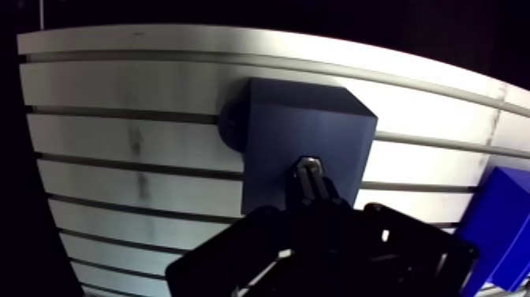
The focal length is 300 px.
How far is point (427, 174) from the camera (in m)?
0.262
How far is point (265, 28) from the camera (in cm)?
21.0
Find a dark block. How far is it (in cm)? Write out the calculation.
Position in the image: (310, 120)
Edges: (246, 145), (368, 155)
Size in pixels = √((368 - 246)² + (155 - 145)²) = 122 px
Real size ≈ 7.4 cm
Distance = focal length · real size / size in pixels = 300 · 7.4 / 122 = 18.2 cm
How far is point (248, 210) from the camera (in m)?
0.192
